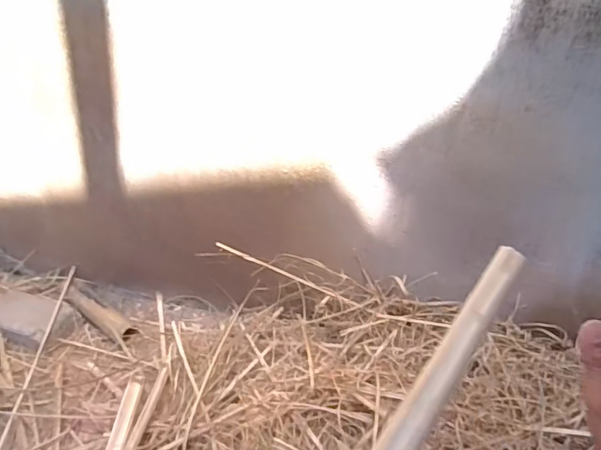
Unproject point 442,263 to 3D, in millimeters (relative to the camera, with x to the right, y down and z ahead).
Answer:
(267, 73, 933)

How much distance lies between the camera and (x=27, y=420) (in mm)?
1016

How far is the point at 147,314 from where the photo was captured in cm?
122.5

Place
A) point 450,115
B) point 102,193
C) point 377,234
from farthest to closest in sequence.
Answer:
point 102,193
point 377,234
point 450,115

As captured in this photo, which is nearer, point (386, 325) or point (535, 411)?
point (535, 411)

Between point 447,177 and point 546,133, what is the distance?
16.3cm

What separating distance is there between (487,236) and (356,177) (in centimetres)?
25.5

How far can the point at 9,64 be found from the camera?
128.1 cm

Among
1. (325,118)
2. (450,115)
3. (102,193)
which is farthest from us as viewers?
(102,193)

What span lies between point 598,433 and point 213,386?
77.2 cm

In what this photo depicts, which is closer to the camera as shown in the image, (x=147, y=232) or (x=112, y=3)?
(x=112, y=3)

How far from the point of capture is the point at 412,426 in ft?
1.139

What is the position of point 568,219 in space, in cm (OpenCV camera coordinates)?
(43.9, -0.8, 80.4)

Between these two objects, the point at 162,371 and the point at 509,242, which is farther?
the point at 162,371

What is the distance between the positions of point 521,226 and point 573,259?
0.109 metres

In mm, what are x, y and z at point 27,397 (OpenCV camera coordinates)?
(-560, 355, 1052)

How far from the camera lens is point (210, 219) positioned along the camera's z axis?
1.022 m

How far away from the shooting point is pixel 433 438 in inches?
30.76

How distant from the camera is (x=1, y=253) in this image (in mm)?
1308

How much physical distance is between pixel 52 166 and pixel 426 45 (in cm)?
113.3

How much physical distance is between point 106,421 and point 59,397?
0.432ft

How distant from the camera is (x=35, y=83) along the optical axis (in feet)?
4.397

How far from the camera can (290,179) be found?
917mm
